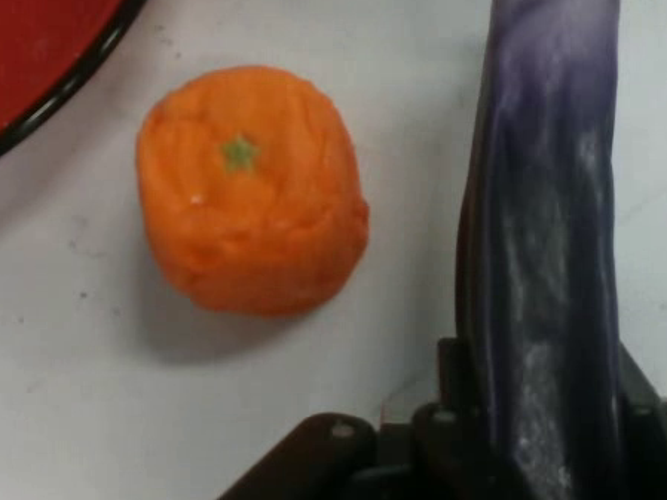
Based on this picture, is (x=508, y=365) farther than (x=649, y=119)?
No

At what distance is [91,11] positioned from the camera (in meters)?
0.280

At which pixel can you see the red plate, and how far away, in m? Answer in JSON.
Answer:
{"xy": [9, 6], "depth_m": 0.284}

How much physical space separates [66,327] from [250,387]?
0.056 m

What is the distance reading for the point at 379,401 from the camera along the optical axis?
0.797 feet

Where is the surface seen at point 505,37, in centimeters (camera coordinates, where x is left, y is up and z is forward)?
(-3.5, 4.3, 17.9)

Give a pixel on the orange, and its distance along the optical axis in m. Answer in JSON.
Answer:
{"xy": [248, 189], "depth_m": 0.205}

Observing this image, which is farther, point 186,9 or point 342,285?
point 186,9

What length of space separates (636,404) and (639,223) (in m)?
0.104

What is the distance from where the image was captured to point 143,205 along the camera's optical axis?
211mm

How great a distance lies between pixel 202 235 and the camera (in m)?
0.204

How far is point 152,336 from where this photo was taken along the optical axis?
0.256m

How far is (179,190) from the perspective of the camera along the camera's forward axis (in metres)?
0.207

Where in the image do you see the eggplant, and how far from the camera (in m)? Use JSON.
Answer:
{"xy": [548, 257], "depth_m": 0.162}

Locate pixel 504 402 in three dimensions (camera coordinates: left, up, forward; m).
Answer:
(-0.029, -0.026, 0.151)

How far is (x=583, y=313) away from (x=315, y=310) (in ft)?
0.343

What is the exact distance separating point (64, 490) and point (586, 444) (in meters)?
0.158

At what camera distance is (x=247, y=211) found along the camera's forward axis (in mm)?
204

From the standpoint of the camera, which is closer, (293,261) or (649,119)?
(293,261)

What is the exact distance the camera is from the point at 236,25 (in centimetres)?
27.1
